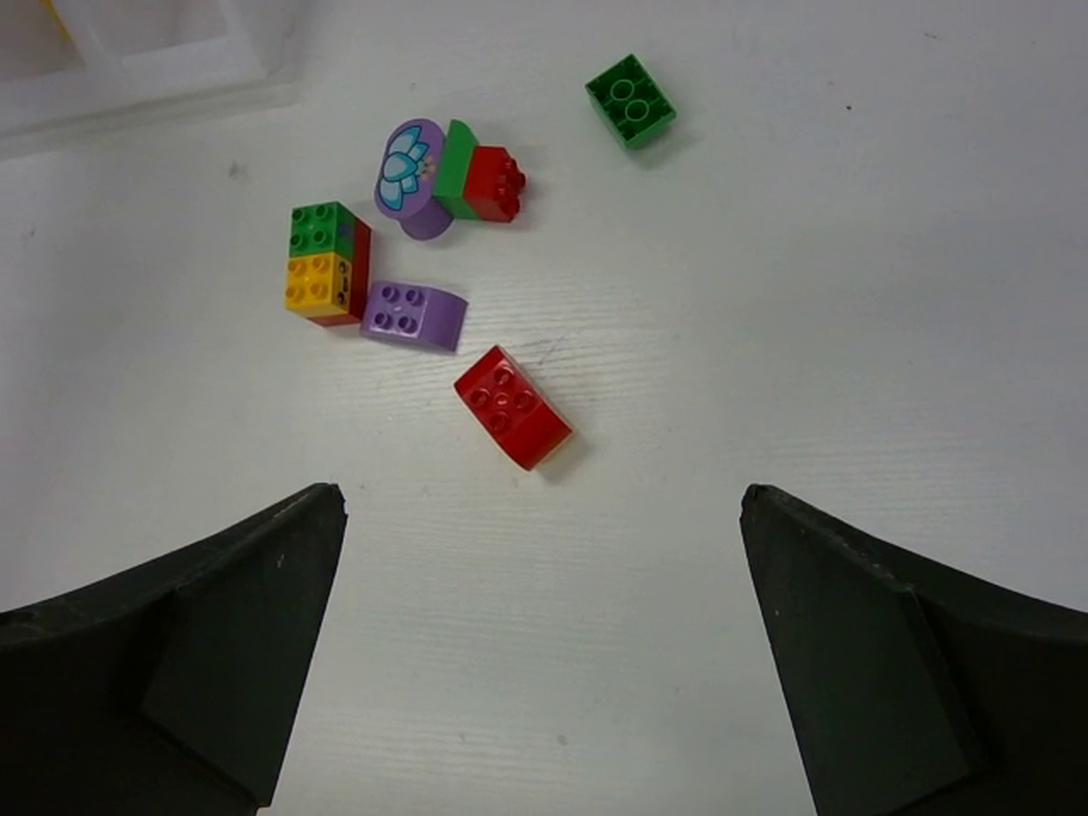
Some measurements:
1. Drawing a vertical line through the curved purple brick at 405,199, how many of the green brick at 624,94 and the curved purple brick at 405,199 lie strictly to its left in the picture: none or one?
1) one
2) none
2
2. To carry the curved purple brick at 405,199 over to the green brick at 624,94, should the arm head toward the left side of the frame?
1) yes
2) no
2
